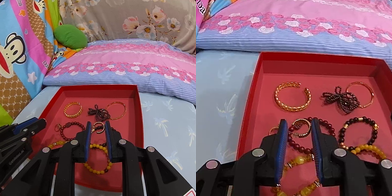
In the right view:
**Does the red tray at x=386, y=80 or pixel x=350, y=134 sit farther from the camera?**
That's the red tray at x=386, y=80.

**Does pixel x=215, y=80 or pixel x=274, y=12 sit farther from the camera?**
That's pixel x=274, y=12.

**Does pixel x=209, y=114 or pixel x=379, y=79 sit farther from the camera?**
That's pixel x=379, y=79.

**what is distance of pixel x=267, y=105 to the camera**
Its depth is about 24.1 centimeters.

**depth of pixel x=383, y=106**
24.7 centimeters or so.

